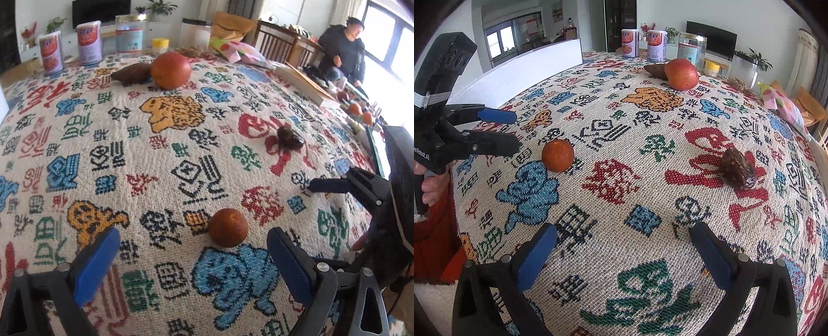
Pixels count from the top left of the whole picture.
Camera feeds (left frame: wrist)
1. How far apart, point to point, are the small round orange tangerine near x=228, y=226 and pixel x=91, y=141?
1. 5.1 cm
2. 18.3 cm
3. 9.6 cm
2
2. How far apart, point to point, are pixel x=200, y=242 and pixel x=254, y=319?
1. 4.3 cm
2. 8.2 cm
2
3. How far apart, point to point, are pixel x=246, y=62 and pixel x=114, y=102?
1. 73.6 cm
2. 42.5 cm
2
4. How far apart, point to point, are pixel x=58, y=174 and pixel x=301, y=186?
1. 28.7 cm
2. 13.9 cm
1
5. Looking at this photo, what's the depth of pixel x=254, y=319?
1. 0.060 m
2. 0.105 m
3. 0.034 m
2
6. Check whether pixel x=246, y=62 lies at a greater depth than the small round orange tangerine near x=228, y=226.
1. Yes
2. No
1
